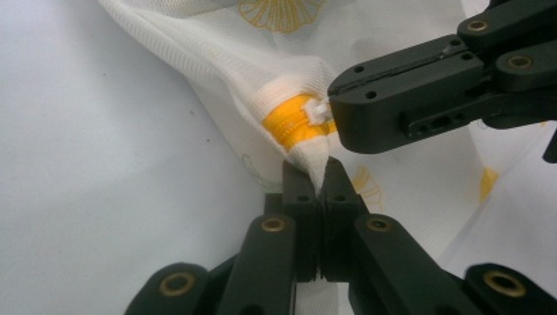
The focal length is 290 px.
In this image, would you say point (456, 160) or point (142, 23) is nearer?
point (142, 23)

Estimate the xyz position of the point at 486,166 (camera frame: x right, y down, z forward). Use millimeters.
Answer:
(158, 7, 220)

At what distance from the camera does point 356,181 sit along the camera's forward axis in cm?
15.8

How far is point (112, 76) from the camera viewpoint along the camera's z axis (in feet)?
0.40

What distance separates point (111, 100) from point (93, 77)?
0.01m

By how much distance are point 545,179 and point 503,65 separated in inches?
10.10

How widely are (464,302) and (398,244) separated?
1.7cm

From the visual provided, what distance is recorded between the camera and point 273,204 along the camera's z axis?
90mm

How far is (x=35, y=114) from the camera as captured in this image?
0.345 ft

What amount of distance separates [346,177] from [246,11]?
102 millimetres

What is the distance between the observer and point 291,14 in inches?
6.27

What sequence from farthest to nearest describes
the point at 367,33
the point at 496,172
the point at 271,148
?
1. the point at 496,172
2. the point at 367,33
3. the point at 271,148

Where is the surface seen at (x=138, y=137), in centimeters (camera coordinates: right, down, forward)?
(-5.6, -0.8, 11.8)

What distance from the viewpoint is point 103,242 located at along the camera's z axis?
100 millimetres

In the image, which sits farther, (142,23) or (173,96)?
(173,96)

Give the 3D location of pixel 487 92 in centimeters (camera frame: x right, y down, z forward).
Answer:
(6.2, -1.9, 8.6)

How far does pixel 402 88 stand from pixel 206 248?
0.295 feet

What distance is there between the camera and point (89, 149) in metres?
0.11

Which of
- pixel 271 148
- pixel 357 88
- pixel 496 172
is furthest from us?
pixel 496 172

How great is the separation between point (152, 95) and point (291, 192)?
8.1cm

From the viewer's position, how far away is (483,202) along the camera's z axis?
0.680 feet

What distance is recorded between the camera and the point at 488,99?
85mm

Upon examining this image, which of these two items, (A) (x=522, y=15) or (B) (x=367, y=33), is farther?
(B) (x=367, y=33)
